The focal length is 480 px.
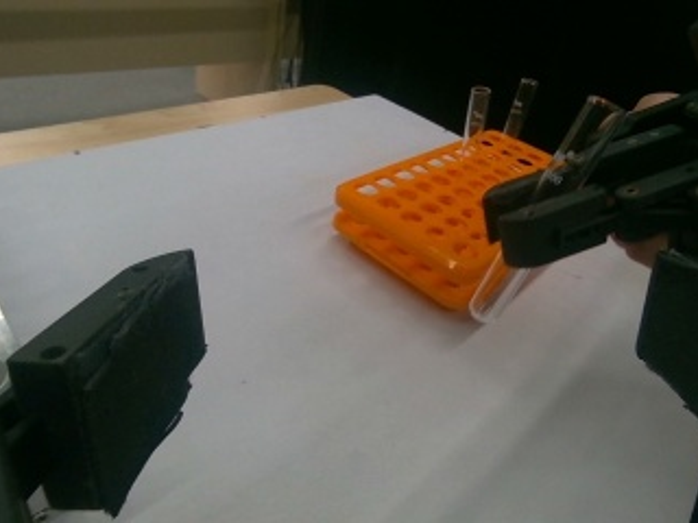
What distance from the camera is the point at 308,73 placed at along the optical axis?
4.940ft

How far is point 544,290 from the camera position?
36.9 centimetres

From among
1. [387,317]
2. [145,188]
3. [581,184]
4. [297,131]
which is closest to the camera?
[581,184]

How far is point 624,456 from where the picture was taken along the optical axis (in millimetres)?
258

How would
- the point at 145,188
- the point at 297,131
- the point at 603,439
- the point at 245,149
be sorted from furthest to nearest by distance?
the point at 297,131
the point at 245,149
the point at 145,188
the point at 603,439

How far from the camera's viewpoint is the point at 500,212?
19.2 centimetres

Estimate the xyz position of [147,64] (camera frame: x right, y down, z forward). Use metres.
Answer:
(-0.673, -0.661, 1.607)

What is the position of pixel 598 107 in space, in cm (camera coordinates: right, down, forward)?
(9.2, -5.6, 16.9)

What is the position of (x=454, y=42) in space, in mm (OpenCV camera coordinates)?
(276, -570, 1216)

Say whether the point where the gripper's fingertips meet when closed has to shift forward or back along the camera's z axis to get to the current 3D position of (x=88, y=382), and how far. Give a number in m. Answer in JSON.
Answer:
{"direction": "back", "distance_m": 0.049}

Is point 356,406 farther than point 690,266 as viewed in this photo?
Yes

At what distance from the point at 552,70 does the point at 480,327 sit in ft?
3.040

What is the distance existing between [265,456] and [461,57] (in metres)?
1.212

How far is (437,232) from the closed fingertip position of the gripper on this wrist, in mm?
221

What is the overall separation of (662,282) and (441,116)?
132.3cm

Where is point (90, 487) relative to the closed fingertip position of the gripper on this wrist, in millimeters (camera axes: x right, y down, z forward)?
(-49, 28, -47)

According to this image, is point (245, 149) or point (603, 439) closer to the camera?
point (603, 439)

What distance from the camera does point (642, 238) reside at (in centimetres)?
17.1

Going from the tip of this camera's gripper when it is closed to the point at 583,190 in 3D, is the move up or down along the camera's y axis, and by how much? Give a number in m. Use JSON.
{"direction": "up", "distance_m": 0.029}

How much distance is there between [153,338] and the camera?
77 mm

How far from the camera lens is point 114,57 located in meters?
1.530

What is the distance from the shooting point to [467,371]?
29.1 centimetres

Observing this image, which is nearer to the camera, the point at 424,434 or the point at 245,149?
the point at 424,434

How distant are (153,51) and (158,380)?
178.9cm

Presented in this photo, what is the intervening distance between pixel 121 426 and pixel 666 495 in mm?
285

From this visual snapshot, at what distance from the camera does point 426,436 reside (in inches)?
9.85

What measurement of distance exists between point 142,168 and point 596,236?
0.370 meters
